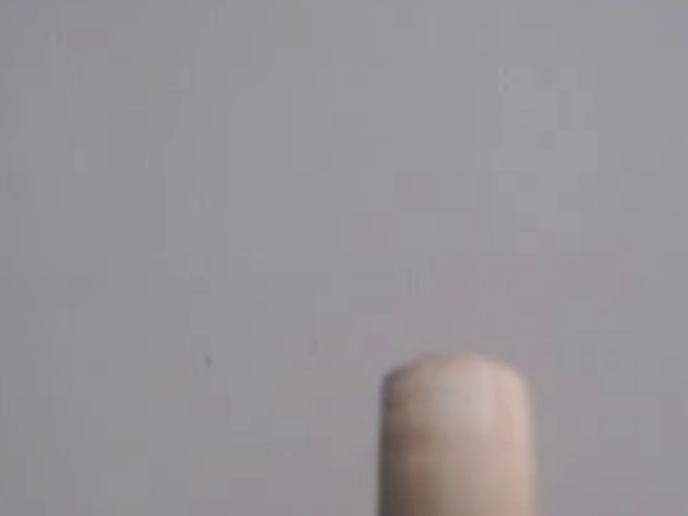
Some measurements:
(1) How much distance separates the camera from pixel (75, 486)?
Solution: 43.2 centimetres
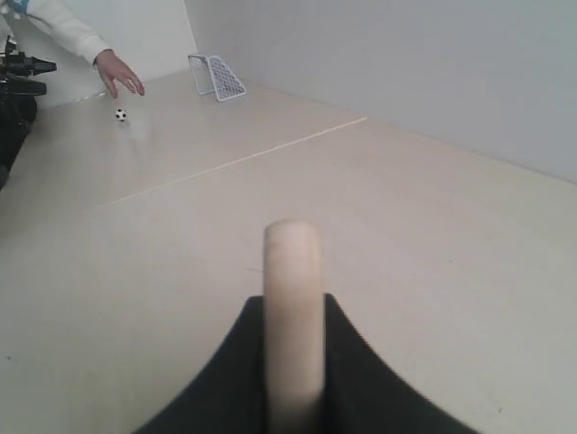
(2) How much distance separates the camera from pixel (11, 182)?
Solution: 103.2 centimetres
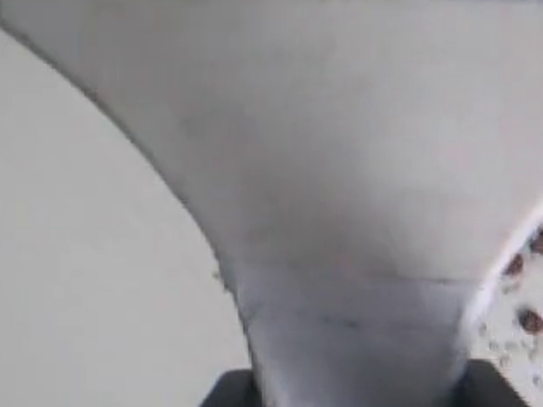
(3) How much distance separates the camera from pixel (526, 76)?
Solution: 9.9 centimetres
